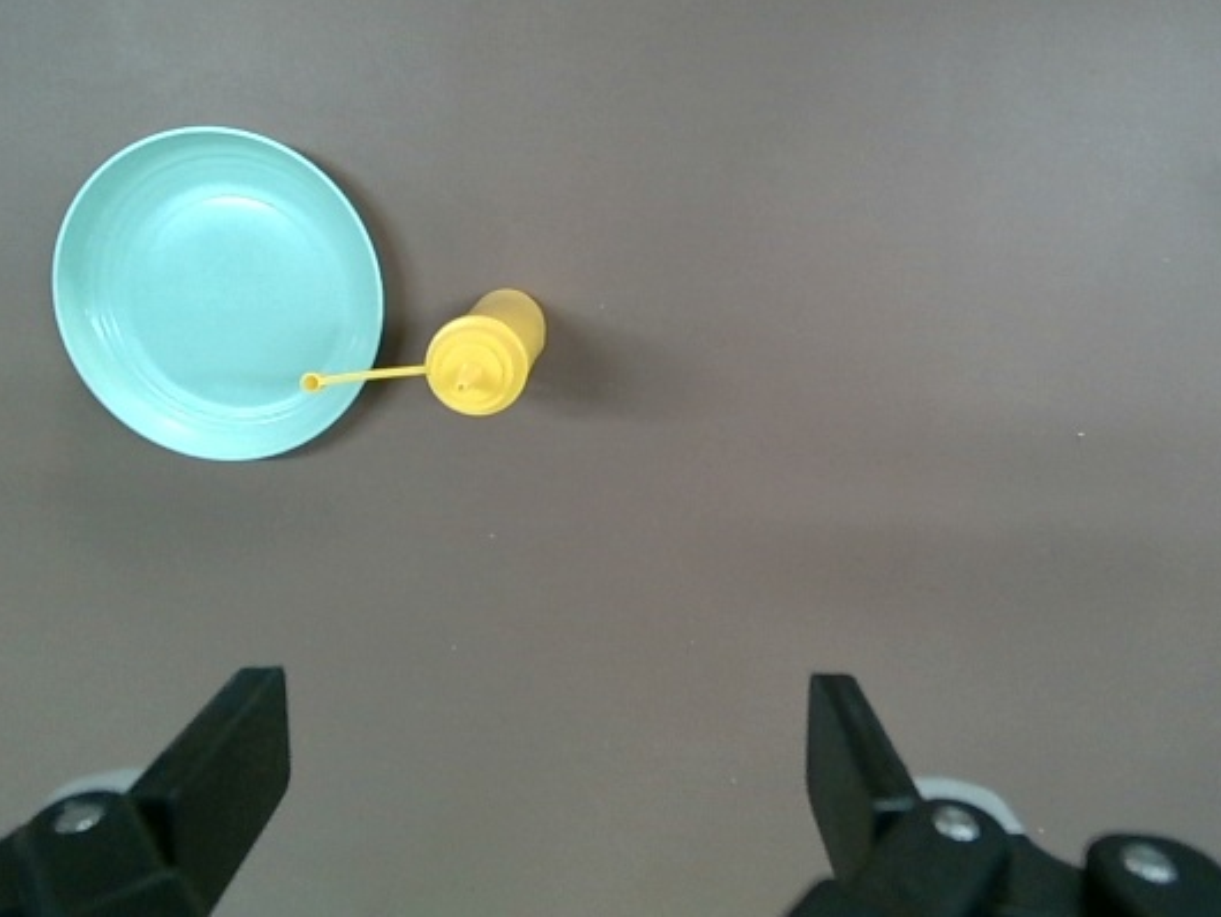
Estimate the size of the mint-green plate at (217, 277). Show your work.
Real span ≈ 19.8 cm
Opposite edges: (97, 172), (340, 414)
Apparent span = √((340 − 97)² + (414 − 172)²) = 343 px
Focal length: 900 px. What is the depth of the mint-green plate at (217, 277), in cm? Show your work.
Depth = focal length × real span ÷ apparent span = 900 × 19.8 ÷ 343 = 52.0 cm
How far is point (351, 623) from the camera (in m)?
0.588
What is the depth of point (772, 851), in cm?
61.3
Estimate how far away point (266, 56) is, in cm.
52.8
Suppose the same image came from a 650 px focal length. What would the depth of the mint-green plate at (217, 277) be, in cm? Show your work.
Depth = focal length × real span ÷ apparent span = 650 × 19.8 ÷ 343 = 37.5 cm
